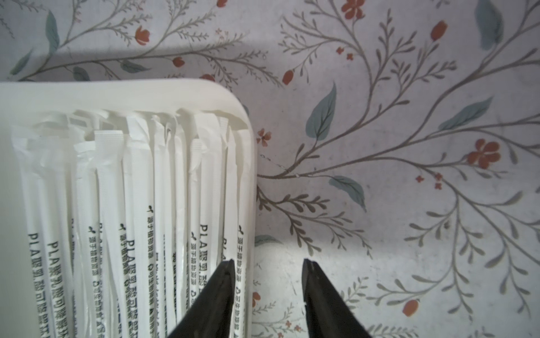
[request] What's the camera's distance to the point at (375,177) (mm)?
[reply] In this image, the depth of the point at (375,177) is roughly 115 millimeters.
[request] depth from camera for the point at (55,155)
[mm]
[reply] The point at (55,155) sits 125 millimeters from the camera.
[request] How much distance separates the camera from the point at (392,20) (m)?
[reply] Measured from the camera, the point at (392,20) is 0.107 meters away.
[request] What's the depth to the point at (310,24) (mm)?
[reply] Seen from the camera, the point at (310,24) lies at a depth of 113 millimeters.
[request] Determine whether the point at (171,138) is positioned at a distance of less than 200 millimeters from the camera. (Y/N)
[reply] Y.
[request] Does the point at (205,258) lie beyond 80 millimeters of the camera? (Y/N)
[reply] Y.
